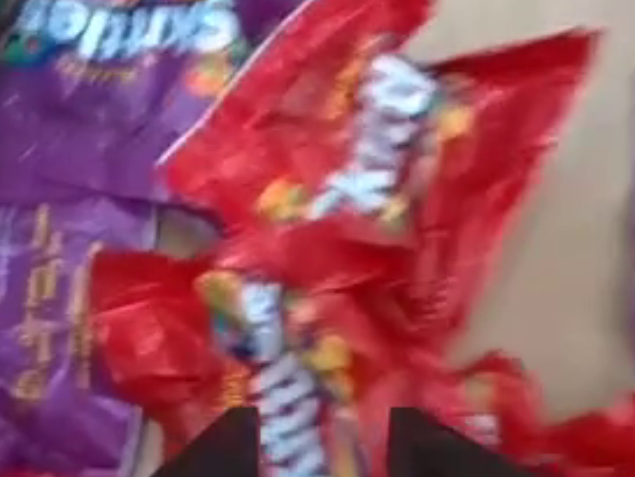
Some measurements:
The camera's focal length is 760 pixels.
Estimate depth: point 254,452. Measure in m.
0.087 m
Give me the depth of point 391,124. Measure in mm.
157 mm
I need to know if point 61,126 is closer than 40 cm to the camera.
yes
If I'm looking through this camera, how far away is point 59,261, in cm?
15.5 cm
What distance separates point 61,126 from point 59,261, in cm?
3.5 cm
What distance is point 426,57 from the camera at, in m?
0.194 m
